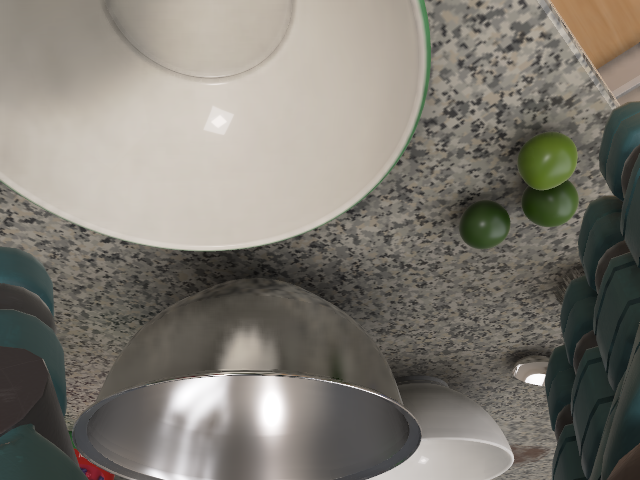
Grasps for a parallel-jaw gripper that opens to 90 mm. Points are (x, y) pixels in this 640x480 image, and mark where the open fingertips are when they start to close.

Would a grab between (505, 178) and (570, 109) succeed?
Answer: Yes

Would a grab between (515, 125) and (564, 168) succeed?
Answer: Yes

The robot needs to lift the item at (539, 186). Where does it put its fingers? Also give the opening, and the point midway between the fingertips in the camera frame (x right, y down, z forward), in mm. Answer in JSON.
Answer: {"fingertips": [[492, 123], [588, 167]], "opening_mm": 63, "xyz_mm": [108, -45, 265]}

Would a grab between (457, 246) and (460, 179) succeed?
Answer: Yes

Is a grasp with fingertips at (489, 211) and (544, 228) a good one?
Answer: No

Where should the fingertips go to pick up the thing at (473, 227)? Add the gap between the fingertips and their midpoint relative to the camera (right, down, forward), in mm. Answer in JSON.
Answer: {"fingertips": [[438, 194], [525, 222]], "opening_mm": 59, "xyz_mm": [89, -17, 299]}

